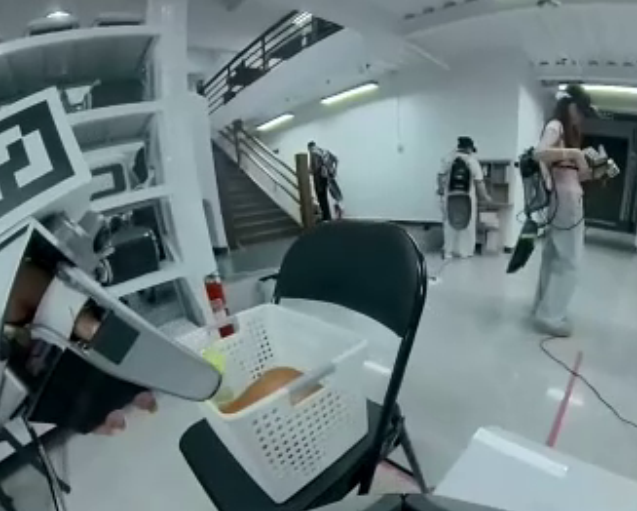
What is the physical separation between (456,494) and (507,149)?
4.299m

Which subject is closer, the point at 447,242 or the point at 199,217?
the point at 199,217

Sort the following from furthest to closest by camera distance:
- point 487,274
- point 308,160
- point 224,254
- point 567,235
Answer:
point 308,160
point 224,254
point 487,274
point 567,235

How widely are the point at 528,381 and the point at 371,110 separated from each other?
512.0cm

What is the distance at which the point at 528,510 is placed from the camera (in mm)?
231

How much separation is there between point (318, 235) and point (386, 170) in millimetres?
4706

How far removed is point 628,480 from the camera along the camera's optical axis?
7.74 inches

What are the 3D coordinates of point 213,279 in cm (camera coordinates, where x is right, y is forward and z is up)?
(-72.2, 208.9, -14.4)

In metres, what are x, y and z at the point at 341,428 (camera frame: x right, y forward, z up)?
(0.027, 0.442, -0.286)

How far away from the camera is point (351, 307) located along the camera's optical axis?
1.957 feet

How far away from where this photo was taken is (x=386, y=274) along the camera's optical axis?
0.533 metres

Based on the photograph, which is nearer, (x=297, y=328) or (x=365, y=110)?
(x=297, y=328)

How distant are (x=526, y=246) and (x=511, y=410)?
1188mm

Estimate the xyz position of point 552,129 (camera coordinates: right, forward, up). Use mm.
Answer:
(1290, 1428, 855)

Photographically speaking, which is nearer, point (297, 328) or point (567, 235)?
point (297, 328)

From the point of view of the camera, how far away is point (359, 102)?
17.331ft

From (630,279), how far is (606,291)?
758mm

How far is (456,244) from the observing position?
3.389 m

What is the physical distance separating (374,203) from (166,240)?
3948 millimetres

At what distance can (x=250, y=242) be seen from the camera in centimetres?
477.7

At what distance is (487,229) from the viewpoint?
353.5 cm

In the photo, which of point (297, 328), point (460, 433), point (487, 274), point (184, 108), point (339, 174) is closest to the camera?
point (297, 328)

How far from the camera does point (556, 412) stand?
807 millimetres
